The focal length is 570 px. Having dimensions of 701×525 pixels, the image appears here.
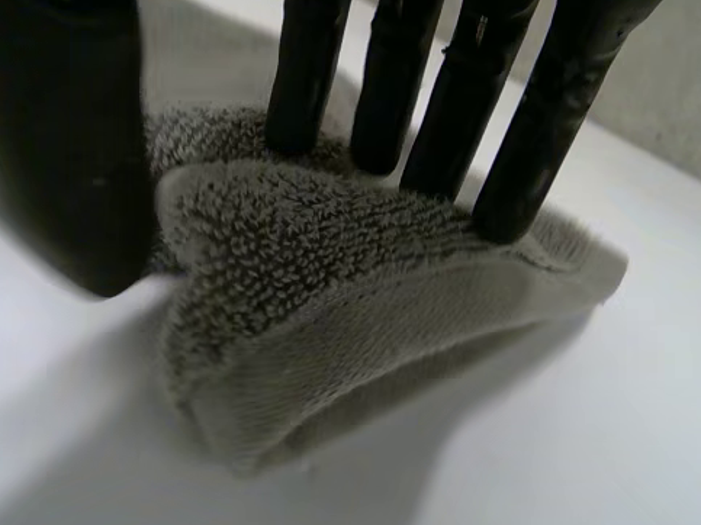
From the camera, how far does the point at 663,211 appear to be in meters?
0.47

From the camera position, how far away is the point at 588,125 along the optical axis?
22.75 inches

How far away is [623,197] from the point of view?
456 millimetres

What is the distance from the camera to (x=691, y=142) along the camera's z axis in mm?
566

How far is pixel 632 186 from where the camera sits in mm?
485

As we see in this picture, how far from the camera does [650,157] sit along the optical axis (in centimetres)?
57.1

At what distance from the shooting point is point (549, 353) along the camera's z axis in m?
0.29

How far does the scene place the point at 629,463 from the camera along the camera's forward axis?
261mm

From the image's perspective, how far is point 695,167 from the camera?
1.880ft
